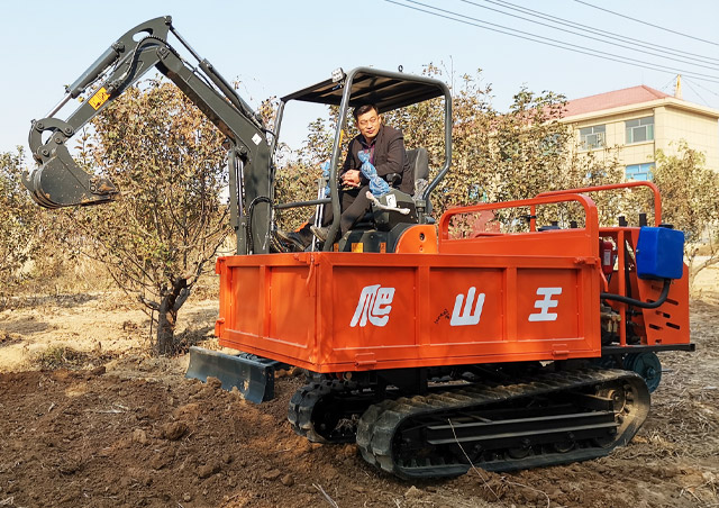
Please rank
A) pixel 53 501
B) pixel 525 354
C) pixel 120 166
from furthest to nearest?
pixel 120 166, pixel 525 354, pixel 53 501

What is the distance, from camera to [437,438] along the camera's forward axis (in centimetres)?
450

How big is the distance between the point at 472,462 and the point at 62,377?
4.41 metres

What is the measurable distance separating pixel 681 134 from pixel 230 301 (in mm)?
35594

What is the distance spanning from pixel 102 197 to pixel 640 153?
3437cm

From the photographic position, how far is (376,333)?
408 cm

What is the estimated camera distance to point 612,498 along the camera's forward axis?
4160 mm

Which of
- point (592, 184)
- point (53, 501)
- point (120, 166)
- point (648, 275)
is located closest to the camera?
point (53, 501)

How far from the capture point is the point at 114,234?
25.9 feet

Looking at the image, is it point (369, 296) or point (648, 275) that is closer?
point (369, 296)

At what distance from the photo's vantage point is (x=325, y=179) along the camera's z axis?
17.7 ft

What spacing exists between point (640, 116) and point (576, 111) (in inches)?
132

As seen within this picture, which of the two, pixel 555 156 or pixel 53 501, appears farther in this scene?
pixel 555 156

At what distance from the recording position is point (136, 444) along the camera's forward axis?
190 inches

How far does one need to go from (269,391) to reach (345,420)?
0.97m

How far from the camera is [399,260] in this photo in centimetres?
412

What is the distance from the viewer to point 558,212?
11242 millimetres

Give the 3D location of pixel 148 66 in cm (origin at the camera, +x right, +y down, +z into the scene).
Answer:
(-171, -152, 554)

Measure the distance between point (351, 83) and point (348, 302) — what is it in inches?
64.2

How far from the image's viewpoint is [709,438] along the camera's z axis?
5477 millimetres

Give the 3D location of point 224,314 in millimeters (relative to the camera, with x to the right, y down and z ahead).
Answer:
(-1054, 468, 5320)

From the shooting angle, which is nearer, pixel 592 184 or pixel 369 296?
pixel 369 296

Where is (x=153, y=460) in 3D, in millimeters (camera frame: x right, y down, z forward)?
(-1355, 1355, 4492)
